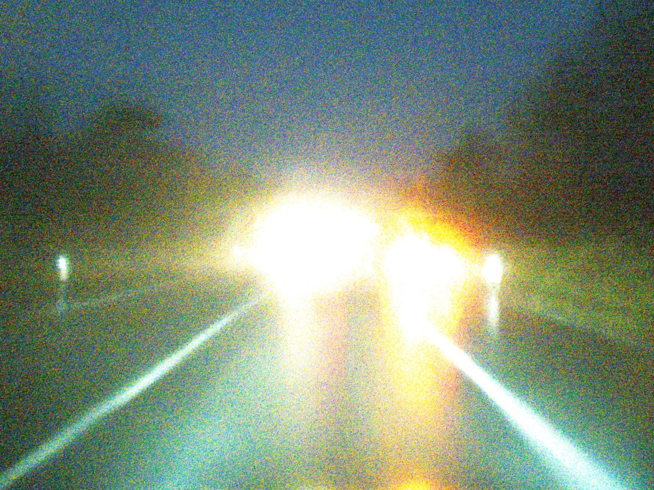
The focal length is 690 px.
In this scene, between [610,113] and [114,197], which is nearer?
[610,113]

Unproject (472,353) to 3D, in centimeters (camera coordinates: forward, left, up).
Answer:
(909, -195, -139)

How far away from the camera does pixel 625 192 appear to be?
25.8m

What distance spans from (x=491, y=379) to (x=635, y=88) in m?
18.1

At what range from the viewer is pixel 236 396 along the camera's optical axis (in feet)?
23.3

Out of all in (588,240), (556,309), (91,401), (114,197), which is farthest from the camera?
(114,197)

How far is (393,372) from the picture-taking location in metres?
8.27

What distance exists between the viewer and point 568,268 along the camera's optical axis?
28.8 m

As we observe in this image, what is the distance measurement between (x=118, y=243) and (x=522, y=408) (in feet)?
139

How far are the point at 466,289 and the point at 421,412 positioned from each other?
21.0 metres

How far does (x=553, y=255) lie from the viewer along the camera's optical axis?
33883 mm

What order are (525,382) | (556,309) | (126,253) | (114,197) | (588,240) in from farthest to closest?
(114,197), (126,253), (588,240), (556,309), (525,382)

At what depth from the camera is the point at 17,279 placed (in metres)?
27.2

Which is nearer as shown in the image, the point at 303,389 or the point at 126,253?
the point at 303,389

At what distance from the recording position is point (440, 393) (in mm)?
6990

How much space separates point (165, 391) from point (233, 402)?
107 centimetres

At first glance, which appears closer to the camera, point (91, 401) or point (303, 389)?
point (91, 401)

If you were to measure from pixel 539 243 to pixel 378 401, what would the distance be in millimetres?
31637

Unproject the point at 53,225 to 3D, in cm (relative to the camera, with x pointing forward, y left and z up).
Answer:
(3725, 1452, 100)

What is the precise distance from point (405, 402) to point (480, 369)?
6.85 feet

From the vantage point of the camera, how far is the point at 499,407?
6721mm

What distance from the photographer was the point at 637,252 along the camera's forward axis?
24401 mm

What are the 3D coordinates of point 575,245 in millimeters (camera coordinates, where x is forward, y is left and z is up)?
(31850, -11741, -27)
